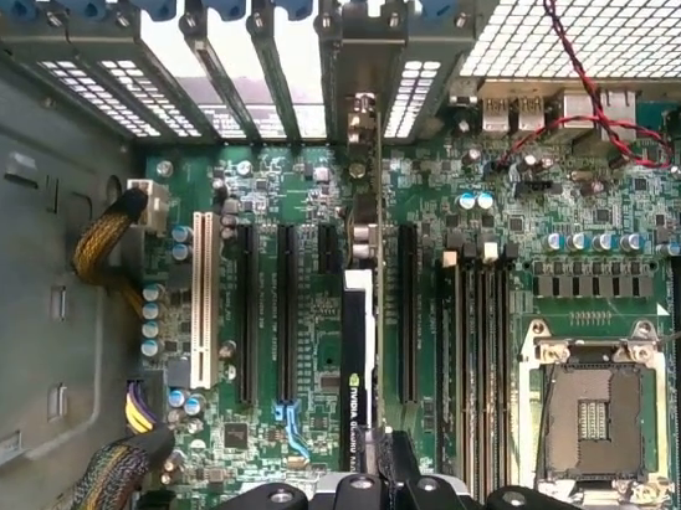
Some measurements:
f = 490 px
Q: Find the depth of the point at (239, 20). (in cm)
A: It's about 14.6 cm away.
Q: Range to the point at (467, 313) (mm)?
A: 246 mm from the camera.
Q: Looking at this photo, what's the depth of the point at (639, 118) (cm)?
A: The point at (639, 118) sits about 24.9 cm away.
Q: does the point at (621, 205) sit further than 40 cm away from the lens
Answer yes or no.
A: No
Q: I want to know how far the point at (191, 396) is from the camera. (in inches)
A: Close to 9.6 in.
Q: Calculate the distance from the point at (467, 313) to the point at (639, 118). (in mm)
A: Estimated: 134 mm.
